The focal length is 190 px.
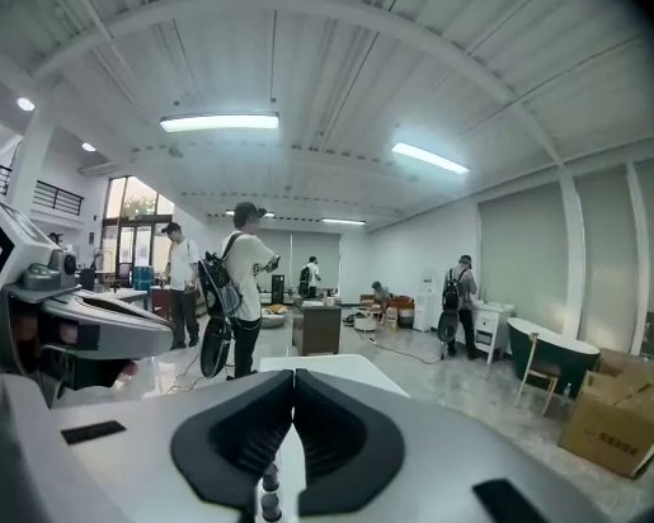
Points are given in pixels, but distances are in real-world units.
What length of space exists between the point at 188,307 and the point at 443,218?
516.3 centimetres

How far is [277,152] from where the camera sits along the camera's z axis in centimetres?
259.4

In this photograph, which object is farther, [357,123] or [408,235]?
[408,235]

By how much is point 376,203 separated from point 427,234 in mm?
1450

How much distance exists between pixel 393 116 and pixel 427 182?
1.639 m

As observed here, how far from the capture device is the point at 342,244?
6.033 m

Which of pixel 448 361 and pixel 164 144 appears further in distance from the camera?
pixel 448 361

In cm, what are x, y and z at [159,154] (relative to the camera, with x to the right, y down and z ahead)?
(-241.8, -168.3, 206.4)

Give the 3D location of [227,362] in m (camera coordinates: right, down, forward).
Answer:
(-1.267, 1.312, 2.098)

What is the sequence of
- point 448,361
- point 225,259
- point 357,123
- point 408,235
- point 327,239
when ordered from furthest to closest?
point 327,239 > point 408,235 > point 448,361 > point 357,123 > point 225,259

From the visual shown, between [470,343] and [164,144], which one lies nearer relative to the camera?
[164,144]

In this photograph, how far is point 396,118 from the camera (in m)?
1.967

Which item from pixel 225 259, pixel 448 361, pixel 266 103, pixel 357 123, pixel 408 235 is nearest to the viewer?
pixel 225 259

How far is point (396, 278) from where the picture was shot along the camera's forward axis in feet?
17.936

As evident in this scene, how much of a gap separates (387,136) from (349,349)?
10.330 feet

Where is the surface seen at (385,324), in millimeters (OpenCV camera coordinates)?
(1397, 1455, 4369)

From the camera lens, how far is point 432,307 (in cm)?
412.3

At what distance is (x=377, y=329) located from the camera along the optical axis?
4.136 m

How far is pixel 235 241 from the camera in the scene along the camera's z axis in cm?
138.6

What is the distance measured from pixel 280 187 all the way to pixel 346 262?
3.057 m

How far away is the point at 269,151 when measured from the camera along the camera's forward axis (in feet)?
8.405

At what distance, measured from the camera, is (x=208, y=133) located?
6.578 feet

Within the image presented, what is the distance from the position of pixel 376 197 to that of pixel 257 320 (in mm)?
4010
